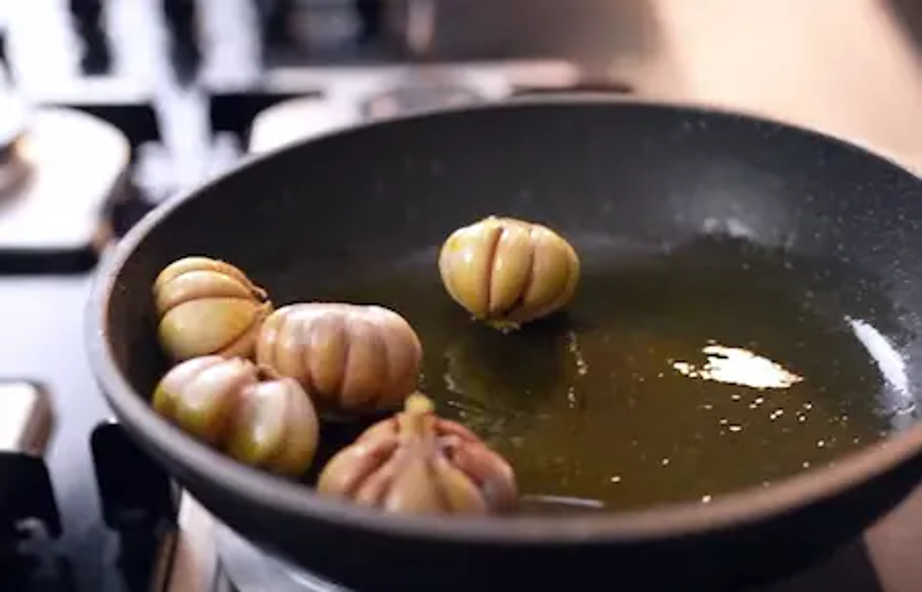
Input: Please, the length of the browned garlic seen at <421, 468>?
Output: 4.6 centimetres
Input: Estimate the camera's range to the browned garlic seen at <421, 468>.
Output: 53.7 centimetres
